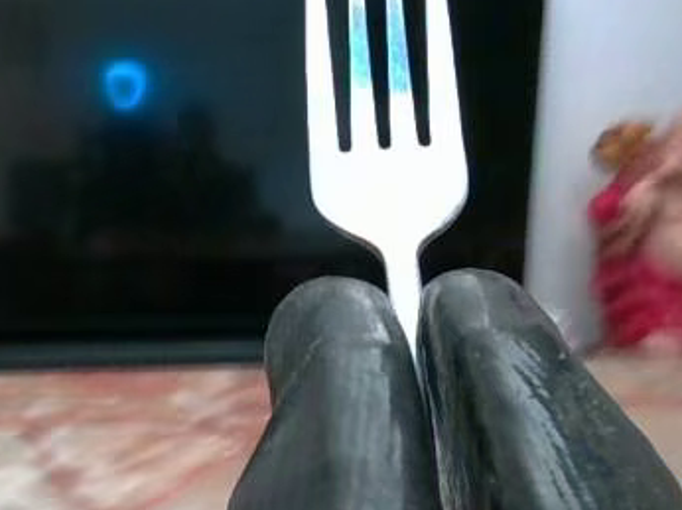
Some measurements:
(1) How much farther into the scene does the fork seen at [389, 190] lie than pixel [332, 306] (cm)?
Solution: Around 2.7 cm, I think.
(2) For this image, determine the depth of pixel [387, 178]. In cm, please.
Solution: 11.7 cm, roughly.
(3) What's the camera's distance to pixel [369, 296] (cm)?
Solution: About 9.3 cm.
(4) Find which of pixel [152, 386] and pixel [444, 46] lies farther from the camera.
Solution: Probably pixel [152, 386].
